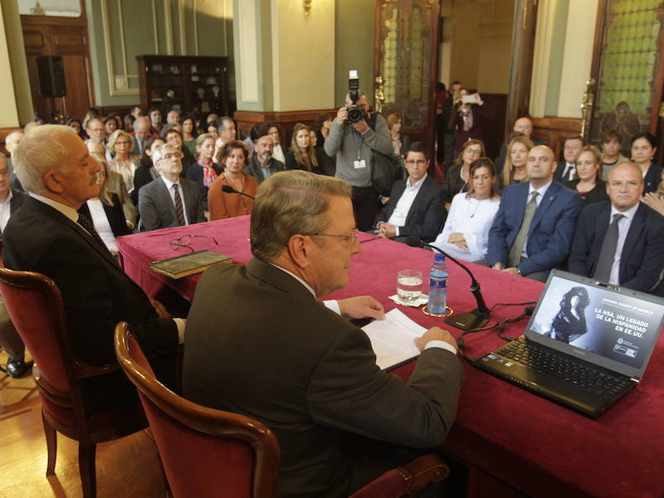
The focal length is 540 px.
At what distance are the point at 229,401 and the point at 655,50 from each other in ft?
19.9

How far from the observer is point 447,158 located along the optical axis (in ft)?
29.3

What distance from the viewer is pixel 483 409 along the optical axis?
1.27 meters

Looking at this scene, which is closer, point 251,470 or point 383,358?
point 251,470

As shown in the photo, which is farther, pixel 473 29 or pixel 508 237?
pixel 473 29

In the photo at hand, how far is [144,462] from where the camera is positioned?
2.13 m

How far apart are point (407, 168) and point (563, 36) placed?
394 cm

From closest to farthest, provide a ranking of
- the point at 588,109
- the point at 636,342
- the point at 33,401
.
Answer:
the point at 636,342
the point at 33,401
the point at 588,109

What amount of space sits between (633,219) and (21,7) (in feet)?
37.1

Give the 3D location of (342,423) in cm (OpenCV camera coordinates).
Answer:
(2, 34, 107)

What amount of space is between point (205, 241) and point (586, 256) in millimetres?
2052

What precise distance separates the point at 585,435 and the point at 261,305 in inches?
29.5

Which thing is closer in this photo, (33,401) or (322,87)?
(33,401)

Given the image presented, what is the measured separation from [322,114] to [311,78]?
1.33 m

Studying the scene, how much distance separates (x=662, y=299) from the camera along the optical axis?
139cm

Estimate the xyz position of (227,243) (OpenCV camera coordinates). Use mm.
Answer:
(-529, -28, 2737)

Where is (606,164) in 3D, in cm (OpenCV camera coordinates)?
(251, -77, 501)

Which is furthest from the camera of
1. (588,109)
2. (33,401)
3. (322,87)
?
(322,87)

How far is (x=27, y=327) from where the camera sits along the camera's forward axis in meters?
1.63

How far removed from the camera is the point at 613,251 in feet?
9.34

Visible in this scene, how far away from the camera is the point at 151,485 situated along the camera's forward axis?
201cm

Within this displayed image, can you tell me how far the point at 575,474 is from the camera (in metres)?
1.06

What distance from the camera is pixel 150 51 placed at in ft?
35.5
